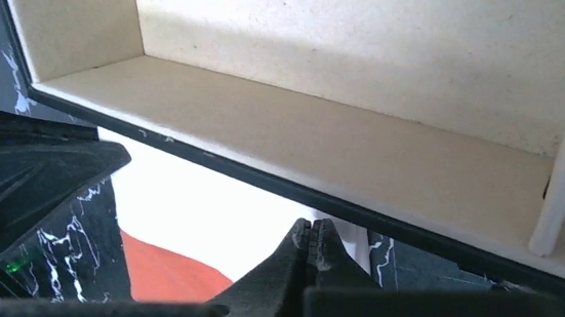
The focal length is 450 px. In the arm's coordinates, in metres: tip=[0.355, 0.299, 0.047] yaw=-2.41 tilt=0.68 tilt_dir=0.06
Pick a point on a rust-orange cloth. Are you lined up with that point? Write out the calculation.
Rust-orange cloth: at (169, 277)
Where the gripper would land if lowered straight down: (339, 204)
Gap right in the image ≈ -0.114 m
Gap up in the image ≈ -0.084 m
Image right, in the arm's axes = (cos(yaw), sin(yaw)) = (cos(-2.41), sin(-2.41)) = (-0.744, -0.668)
Image up, in the arm's axes = (-sin(yaw), cos(yaw)) = (0.668, -0.744)
Move = gap right * image right + gap up * image up = -0.114 * (-0.744, -0.668) + (-0.084) * (0.668, -0.744) = (0.029, 0.139) m
Target = tip + move = (0.355, 0.299) + (0.029, 0.139) = (0.384, 0.438) m
Length of the move = sqrt(0.029^2 + 0.139^2) = 0.142 m
Lined up (within 0.02 m)? 0.142 >= 0.02, so no
